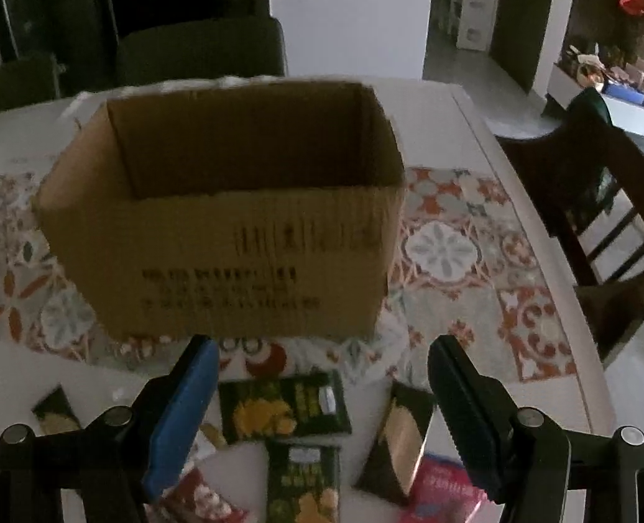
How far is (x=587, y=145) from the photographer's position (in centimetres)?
50.5

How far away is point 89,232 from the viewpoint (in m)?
0.197

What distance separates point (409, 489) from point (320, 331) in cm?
13.8

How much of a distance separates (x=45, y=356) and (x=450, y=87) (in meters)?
0.732

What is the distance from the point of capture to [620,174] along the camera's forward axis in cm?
42.9

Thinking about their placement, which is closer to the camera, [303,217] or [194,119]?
[303,217]

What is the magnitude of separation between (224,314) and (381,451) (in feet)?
0.479

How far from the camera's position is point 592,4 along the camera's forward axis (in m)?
1.489

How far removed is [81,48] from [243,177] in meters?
1.691

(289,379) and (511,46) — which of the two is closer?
(289,379)

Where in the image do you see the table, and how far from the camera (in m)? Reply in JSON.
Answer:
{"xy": [484, 223], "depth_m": 0.390}

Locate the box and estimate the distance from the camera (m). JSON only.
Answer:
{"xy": [225, 211], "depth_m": 0.192}

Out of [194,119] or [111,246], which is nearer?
[111,246]

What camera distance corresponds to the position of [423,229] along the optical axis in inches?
15.14

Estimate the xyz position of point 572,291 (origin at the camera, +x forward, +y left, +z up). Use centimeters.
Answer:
(32.4, -25.1, -3.3)

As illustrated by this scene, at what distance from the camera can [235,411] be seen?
0.831 ft

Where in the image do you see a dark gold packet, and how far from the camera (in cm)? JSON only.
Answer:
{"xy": [395, 441], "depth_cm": 23.5}

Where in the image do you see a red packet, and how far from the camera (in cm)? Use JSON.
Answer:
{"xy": [436, 518], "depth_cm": 19.5}

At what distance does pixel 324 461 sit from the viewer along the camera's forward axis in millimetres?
228

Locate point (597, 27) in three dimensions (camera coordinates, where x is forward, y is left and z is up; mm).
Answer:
(1591, -1733, 1433)

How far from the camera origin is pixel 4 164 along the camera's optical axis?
0.498 m
